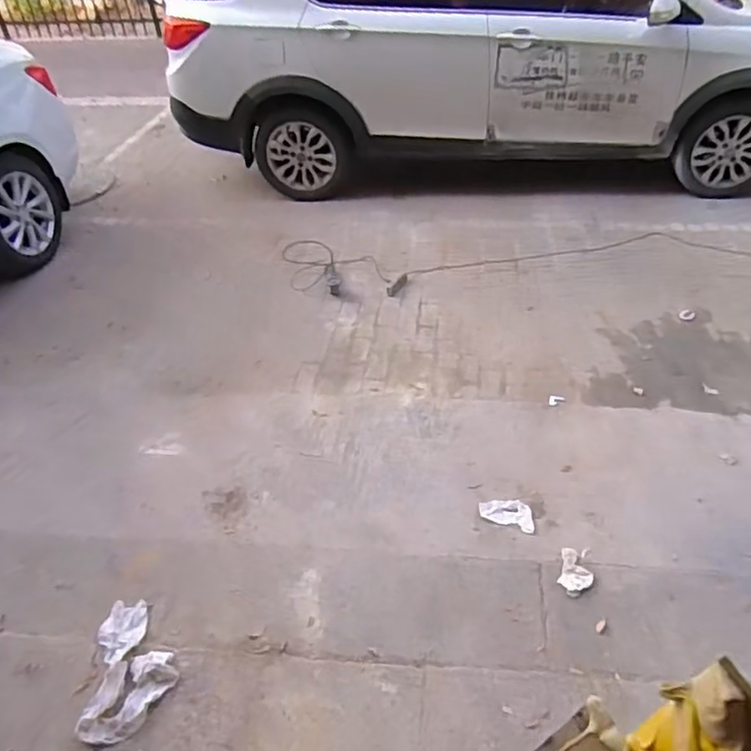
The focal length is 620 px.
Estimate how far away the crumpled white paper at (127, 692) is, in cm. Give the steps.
Edge pixels: (165, 651), (86, 744)
Physical size ≈ 29.2 cm
Apparent size = √((165 − 86)² + (744 − 651)²) = 122 px
Distance = focal length × physical size ÷ apparent size = 620 × 29.2 ÷ 122 = 148.4 cm
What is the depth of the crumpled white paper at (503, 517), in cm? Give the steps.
Edge pixels: (478, 505), (534, 523)
Physical size ≈ 18.2 cm
Apparent size = √((534 − 478)² + (523 − 505)²) = 59 px
Distance = focal length × physical size ÷ apparent size = 620 × 18.2 ÷ 59 = 191.3 cm
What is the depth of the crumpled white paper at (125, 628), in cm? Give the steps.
Edge pixels: (142, 599), (103, 663)
Physical size ≈ 19.4 cm
Apparent size = √((142 − 103)² + (663 − 599)²) = 75 px
Distance = focal length × physical size ÷ apparent size = 620 × 19.4 ÷ 75 = 160.4 cm
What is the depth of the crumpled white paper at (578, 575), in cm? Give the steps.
Edge pixels: (574, 549), (574, 597)
Physical size ≈ 13.5 cm
Apparent size = 597 − 549 = 48 px
Distance = focal length × physical size ÷ apparent size = 620 × 13.5 ÷ 48 = 174.4 cm
